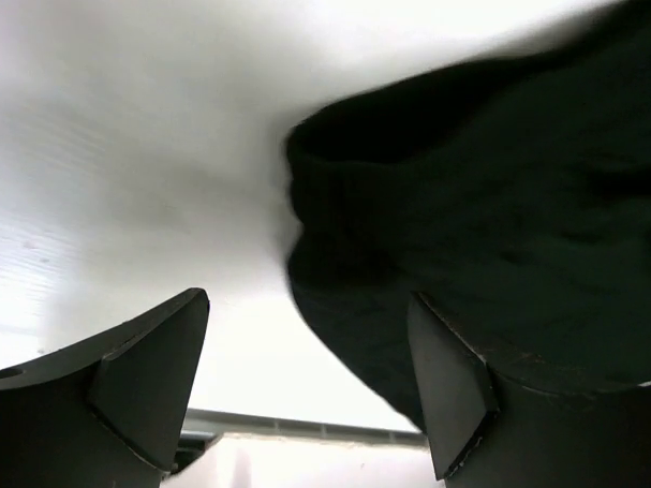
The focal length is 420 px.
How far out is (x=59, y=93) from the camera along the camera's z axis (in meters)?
0.120

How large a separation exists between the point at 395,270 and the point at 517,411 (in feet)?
0.436

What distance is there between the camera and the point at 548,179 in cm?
16.7

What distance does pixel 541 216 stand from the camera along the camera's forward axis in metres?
0.180

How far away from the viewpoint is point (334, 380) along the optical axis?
0.298m

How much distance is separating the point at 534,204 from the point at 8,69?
0.187m

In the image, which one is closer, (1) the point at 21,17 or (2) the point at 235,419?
(1) the point at 21,17

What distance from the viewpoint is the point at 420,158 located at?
0.149 meters

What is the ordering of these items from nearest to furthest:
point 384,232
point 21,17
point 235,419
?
point 21,17
point 384,232
point 235,419

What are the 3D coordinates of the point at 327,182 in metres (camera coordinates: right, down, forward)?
(0.001, -0.022, 0.155)

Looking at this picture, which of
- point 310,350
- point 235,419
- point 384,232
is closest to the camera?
point 384,232

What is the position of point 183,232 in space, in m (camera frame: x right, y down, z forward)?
(-0.057, -0.005, 0.168)

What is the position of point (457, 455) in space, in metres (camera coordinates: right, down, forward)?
(0.029, 0.047, 0.093)

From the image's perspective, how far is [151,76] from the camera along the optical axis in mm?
121

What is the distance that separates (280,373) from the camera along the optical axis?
0.911 ft

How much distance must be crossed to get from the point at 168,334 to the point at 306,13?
0.095 metres

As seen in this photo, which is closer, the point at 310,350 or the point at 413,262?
the point at 413,262

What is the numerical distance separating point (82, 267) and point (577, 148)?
0.202 metres

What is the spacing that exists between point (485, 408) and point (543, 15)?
0.377 feet

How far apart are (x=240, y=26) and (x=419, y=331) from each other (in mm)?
102

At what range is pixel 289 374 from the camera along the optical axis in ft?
0.922

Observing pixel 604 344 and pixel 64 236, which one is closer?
pixel 64 236

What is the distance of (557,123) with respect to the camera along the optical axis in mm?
148
